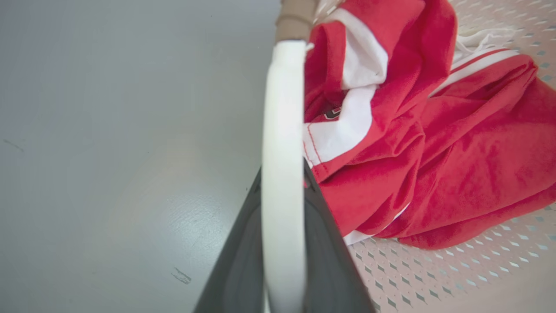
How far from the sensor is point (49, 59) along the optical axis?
0.29 meters

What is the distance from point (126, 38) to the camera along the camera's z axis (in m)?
0.30

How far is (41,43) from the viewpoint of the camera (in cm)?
28.3

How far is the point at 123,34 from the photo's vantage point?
0.991ft

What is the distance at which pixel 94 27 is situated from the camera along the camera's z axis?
0.29 m

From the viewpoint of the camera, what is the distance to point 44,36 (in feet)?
0.93

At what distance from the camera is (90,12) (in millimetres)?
289

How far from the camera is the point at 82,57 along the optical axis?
0.30m

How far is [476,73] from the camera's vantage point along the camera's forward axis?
178 millimetres

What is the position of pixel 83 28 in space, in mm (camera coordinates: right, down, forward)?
(-276, -175, 291)
